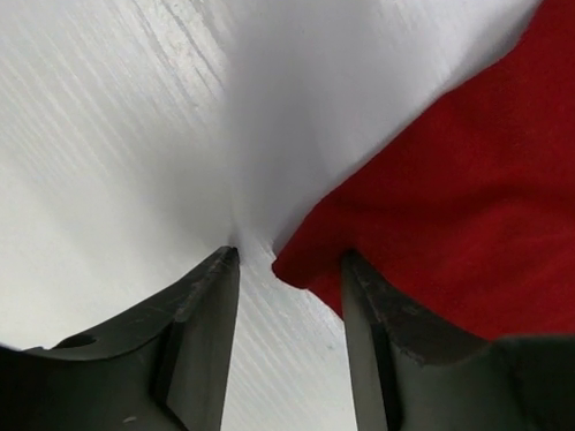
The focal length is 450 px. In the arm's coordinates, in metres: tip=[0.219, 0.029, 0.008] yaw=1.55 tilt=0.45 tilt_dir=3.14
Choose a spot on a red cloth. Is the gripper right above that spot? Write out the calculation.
Red cloth: pixel (515, 210)
Where the gripper would land: (290, 257)
Gap right in the image ≈ 0.071 m
Gap up in the image ≈ 0.017 m
Image right, in the arm's axes = (cos(yaw), sin(yaw)) = (cos(1.55), sin(1.55)) = (0.021, 1.000)
Image up, in the arm's axes = (-sin(yaw), cos(yaw)) = (-1.000, 0.021)
Move = gap right × image right + gap up × image up = 0.071 × (0.021, 1.000) + 0.017 × (-1.000, 0.021) = (-0.016, 0.071) m
New position = tip + move = (0.219, 0.029) + (-0.016, 0.071) = (0.203, 0.100) m
Length of the move = √((-0.016)² + 0.071²) = 0.073 m
Lined up (within 0.02 m)? 0.073 ≥ 0.02, so no
